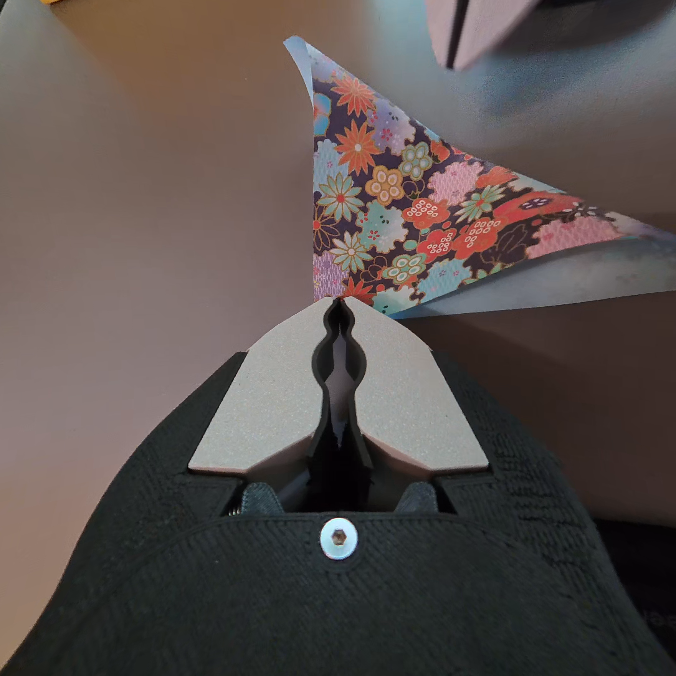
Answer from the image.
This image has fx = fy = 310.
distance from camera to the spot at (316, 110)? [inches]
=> Around 5.1 in.
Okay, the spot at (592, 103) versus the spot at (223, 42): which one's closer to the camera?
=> The spot at (592, 103).
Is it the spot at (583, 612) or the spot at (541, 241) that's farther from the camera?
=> The spot at (541, 241).
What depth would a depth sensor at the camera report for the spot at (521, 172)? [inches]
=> Around 5.5 in.
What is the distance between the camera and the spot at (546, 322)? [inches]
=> Around 4.9 in.
